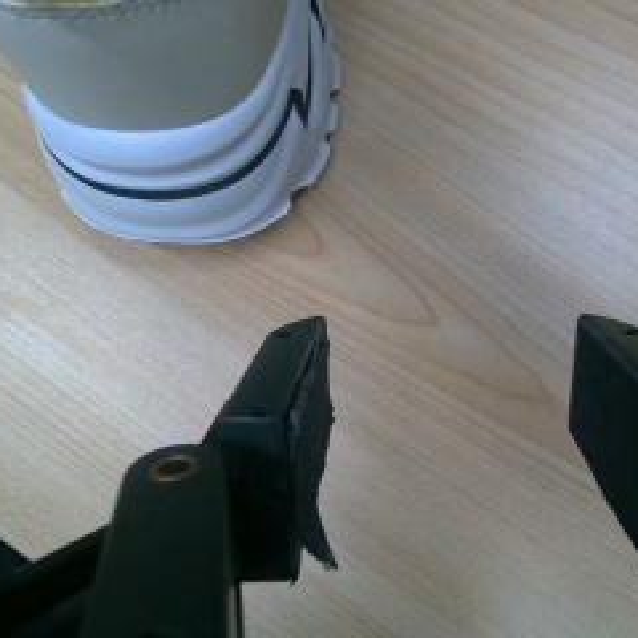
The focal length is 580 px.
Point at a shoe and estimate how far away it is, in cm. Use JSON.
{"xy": [182, 86], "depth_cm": 12.1}
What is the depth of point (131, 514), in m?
0.06
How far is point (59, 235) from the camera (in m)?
0.17
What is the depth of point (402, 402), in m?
0.17
